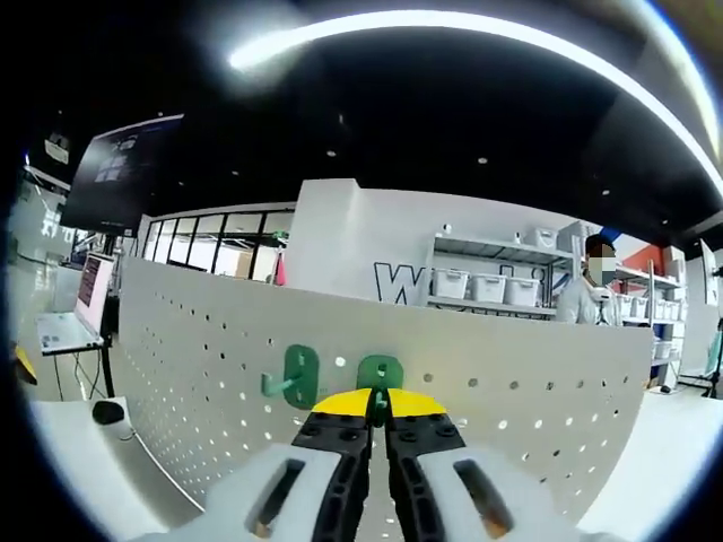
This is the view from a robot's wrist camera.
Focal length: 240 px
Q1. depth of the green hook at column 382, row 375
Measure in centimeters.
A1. ~12 cm

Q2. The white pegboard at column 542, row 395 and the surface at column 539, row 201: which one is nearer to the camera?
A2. the white pegboard at column 542, row 395

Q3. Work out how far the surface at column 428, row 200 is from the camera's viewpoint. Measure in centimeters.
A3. ~276 cm

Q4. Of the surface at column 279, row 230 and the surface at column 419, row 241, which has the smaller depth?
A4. the surface at column 419, row 241

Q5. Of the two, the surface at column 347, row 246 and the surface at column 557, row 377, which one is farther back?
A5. the surface at column 347, row 246

